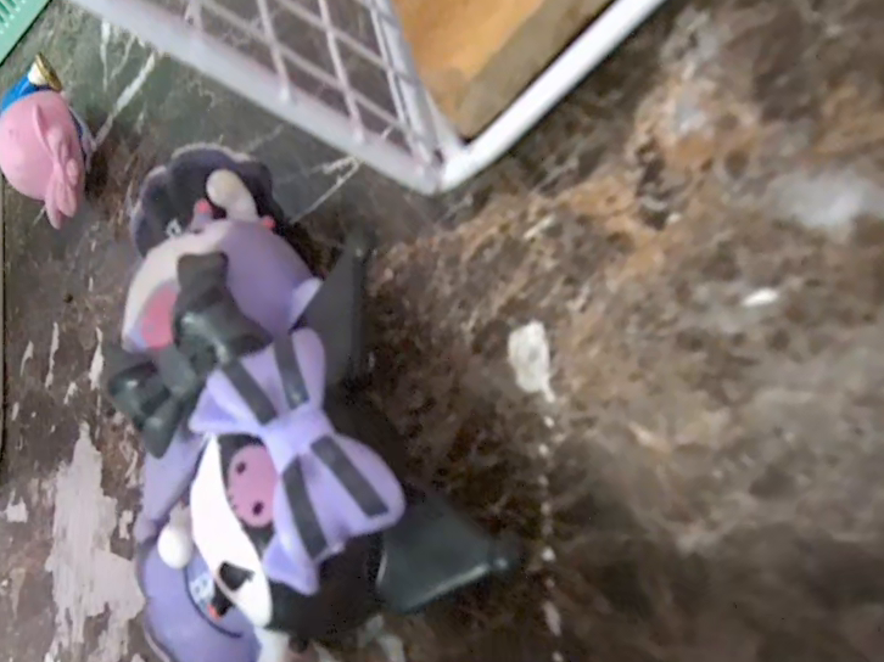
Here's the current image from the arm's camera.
Q1. With fingers that open to 4 cm, is the pink hooded figurine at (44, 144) too wide for the gripper to close around it?
A1. no

Q2. To be horizontally centred in the wrist-camera photo, does the pink hooded figurine need to move right or left?
A2. right

